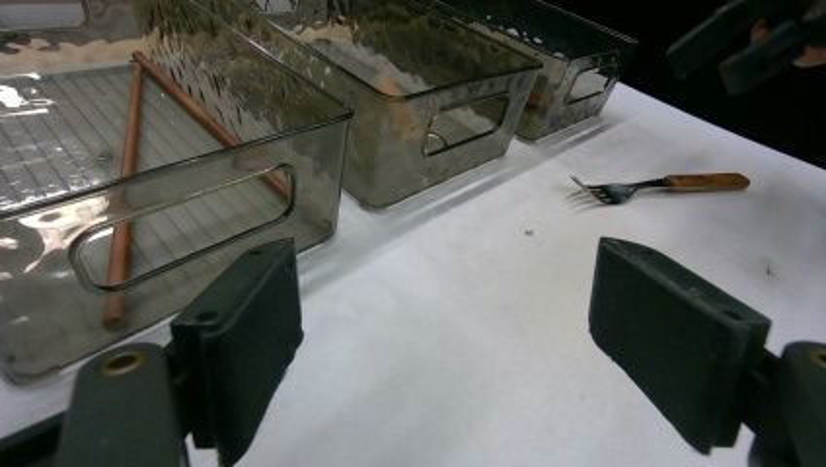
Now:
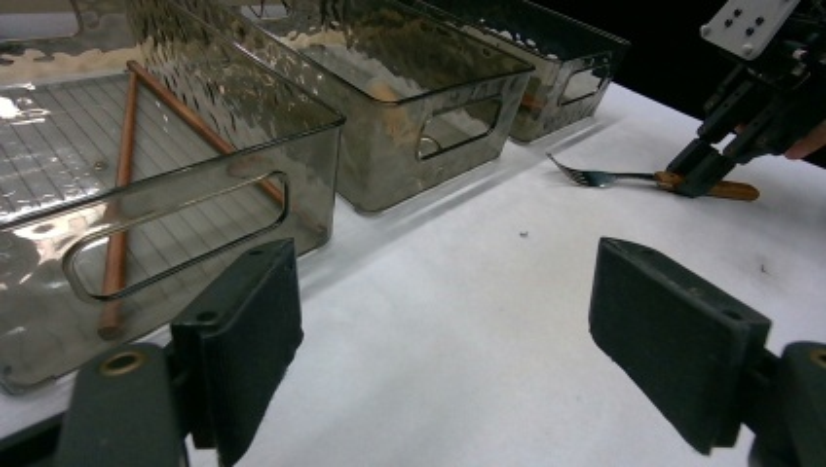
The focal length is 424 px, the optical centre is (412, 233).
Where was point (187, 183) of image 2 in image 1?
[195, 175]
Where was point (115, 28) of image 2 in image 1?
[122, 18]
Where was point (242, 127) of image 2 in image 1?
[248, 120]
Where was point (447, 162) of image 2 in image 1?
[453, 158]
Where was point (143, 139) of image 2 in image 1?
[148, 130]
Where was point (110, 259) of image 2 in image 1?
[114, 250]
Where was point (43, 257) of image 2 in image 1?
[49, 246]
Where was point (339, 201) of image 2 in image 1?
[345, 196]
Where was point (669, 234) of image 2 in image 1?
[674, 235]
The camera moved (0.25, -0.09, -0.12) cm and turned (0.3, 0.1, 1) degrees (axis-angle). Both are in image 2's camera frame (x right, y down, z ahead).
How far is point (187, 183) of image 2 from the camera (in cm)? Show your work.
Match in image 1: (195, 175)
Lens distortion: small
Without the rotation = (195, 175) rotated by (-0.3, -0.1, -1) degrees = (193, 181)
Parallax in x = 193 − 187 = 6 px, too small to triangulate
Estimated depth ≈ 15.0 cm
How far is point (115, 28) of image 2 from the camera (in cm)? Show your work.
Match in image 1: (122, 18)
Lens distortion: small
Without the rotation = (122, 18) rotated by (-0.3, -0.1, -1) degrees = (118, 26)
Parallax in x = 118 − 115 = 3 px, too small to triangulate
Estimated depth ≈ 32.5 cm
